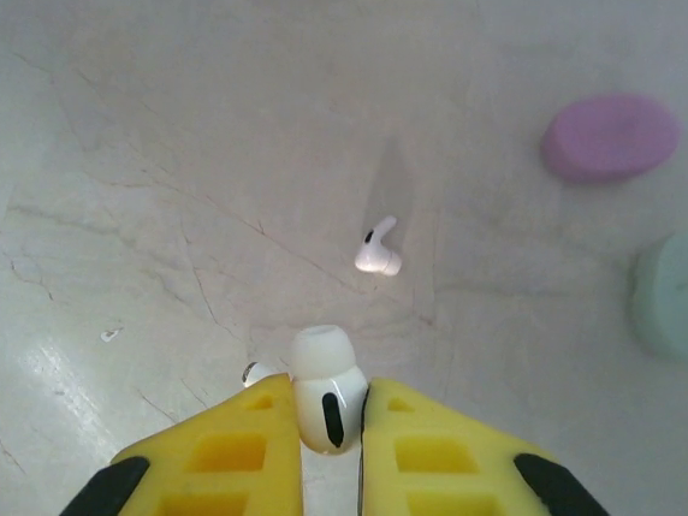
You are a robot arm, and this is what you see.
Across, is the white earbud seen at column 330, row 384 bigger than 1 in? Nope
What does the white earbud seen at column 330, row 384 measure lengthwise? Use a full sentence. The physical length of the white earbud seen at column 330, row 384 comes to roughly 0.9 in.
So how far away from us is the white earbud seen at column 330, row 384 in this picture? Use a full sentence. The camera sees the white earbud seen at column 330, row 384 at a depth of 3.3 in.
